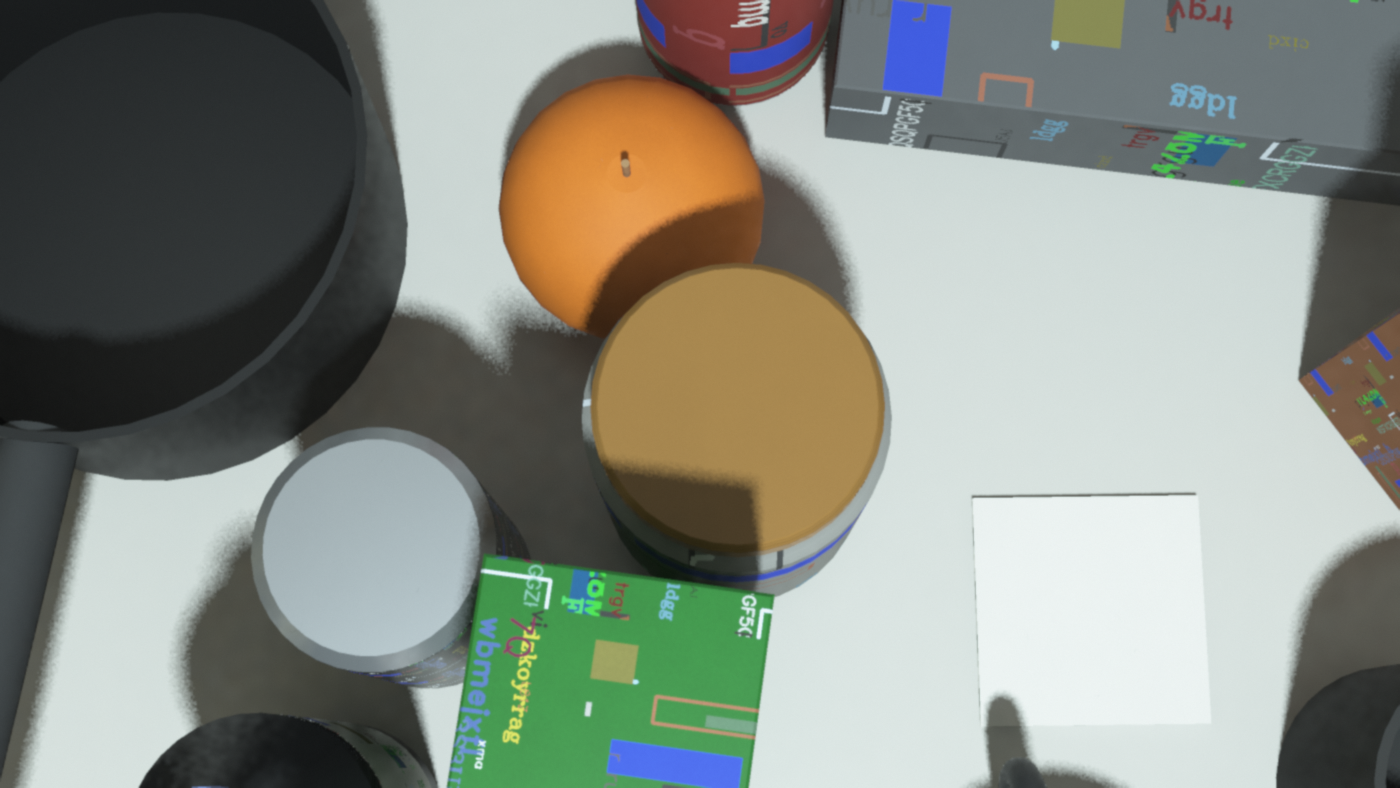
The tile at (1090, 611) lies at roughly 64.4 centimeters from the camera.
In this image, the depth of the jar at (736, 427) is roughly 52.4 centimeters.
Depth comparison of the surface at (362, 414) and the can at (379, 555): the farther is the surface at (362, 414).
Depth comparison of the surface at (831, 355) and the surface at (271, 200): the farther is the surface at (271, 200).
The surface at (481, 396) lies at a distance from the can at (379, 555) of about 13.9 centimeters.
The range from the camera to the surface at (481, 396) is 66.2 centimeters.
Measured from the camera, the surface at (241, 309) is 66.4 centimeters away.
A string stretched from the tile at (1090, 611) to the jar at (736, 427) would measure 17.9 centimeters.
